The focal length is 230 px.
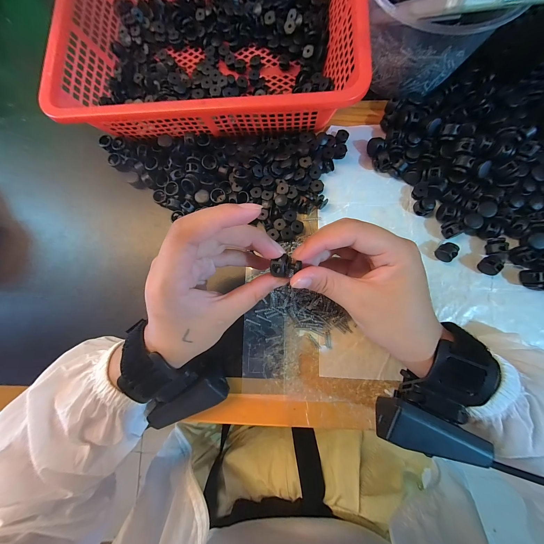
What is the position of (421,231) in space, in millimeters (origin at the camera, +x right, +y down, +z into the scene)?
(155, -42, 238)

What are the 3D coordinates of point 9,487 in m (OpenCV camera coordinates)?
(-0.206, 0.169, 0.179)

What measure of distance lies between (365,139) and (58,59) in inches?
12.56

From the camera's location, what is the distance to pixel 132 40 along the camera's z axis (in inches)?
11.00

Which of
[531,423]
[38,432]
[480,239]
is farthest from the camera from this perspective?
[480,239]

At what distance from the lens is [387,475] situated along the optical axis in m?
0.309

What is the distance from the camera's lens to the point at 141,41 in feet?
0.925

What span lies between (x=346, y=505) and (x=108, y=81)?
0.575 meters

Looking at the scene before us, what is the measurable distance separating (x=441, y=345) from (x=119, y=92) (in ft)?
1.332

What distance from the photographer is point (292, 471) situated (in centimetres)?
30.1

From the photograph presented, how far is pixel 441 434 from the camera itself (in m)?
0.160

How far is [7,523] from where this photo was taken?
17.8 centimetres

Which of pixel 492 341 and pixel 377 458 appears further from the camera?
pixel 377 458

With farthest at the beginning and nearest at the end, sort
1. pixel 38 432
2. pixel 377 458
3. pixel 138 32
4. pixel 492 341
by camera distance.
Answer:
pixel 377 458 > pixel 138 32 > pixel 492 341 > pixel 38 432

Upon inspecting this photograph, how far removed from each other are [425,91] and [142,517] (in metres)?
0.534

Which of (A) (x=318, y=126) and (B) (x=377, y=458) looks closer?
(A) (x=318, y=126)

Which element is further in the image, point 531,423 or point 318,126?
point 318,126

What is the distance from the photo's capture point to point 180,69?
27.8 cm

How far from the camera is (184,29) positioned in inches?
11.04

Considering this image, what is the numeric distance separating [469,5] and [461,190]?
135 millimetres

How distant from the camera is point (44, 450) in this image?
179 mm

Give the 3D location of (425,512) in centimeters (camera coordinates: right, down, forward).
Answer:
(15.6, 24.5, 23.3)

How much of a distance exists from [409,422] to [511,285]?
0.583ft
